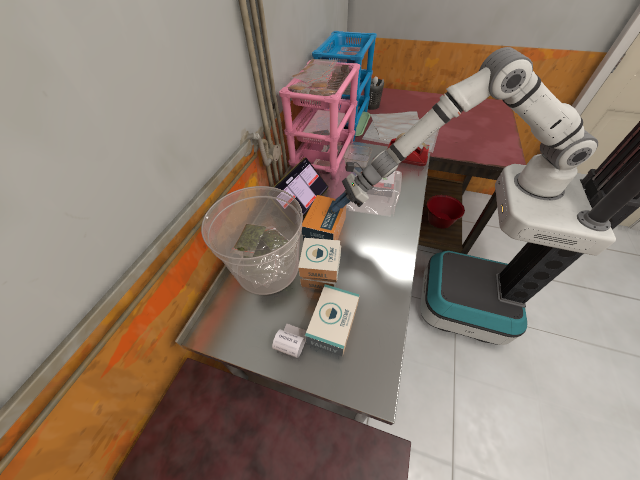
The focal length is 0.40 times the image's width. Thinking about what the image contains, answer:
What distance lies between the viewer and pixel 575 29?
1.489 m

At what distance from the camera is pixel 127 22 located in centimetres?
50.7

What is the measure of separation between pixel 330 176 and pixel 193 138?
0.678m

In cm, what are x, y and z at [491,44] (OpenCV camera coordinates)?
(102.4, -116.7, 164.2)

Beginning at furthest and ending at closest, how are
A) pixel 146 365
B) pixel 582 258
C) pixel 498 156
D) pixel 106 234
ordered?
pixel 582 258
pixel 498 156
pixel 146 365
pixel 106 234

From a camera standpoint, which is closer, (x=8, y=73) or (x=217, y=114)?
(x=8, y=73)

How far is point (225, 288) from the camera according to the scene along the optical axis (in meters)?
0.939

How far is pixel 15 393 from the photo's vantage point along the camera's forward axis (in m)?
0.466

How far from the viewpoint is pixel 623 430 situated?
1.305 m

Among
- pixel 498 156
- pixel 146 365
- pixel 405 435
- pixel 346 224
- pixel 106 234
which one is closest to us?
pixel 106 234

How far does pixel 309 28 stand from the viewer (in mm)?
1258

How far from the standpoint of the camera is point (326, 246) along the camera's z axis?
852 millimetres

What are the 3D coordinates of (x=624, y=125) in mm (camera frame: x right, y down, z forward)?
(1825, -686, 1649)

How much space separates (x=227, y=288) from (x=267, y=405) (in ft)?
1.251

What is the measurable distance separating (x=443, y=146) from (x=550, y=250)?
71.5cm

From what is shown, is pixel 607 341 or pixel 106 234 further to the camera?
pixel 607 341

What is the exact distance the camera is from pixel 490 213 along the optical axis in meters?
1.583

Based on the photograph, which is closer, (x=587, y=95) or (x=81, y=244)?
(x=81, y=244)

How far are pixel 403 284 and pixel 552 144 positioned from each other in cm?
62.3

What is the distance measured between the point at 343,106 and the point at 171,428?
1.427 metres

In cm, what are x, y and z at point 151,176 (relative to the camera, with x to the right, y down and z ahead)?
(-38.6, -14.6, 63.1)

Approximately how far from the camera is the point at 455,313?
57.35 inches

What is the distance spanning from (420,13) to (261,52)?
1.301 m
